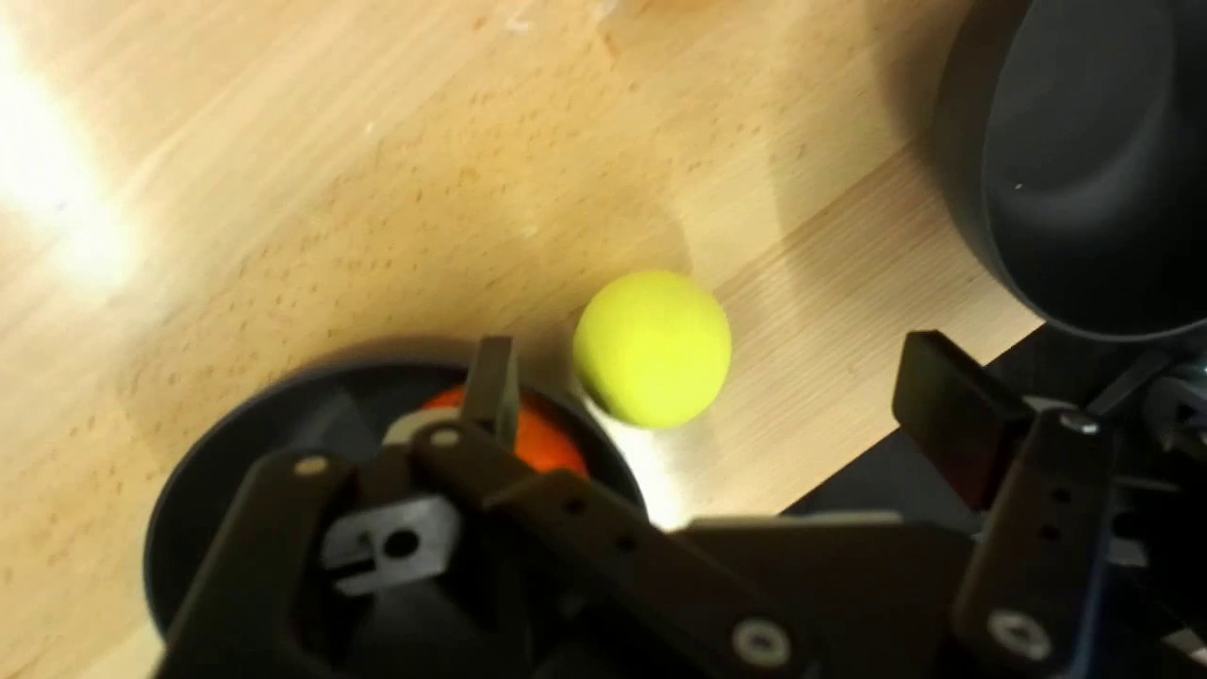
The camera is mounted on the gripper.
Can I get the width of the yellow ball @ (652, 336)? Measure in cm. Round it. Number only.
6
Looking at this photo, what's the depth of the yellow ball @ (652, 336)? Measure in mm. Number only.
239
